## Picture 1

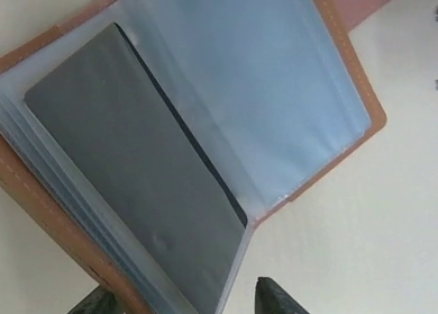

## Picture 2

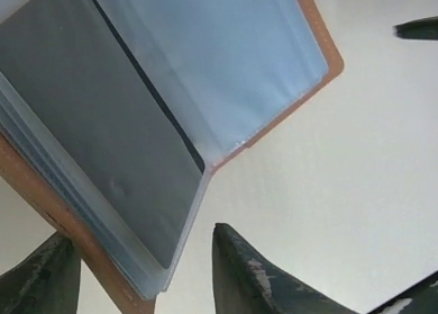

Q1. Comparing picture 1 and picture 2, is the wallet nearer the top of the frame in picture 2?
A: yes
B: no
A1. A

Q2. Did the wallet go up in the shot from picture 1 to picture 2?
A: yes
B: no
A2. A

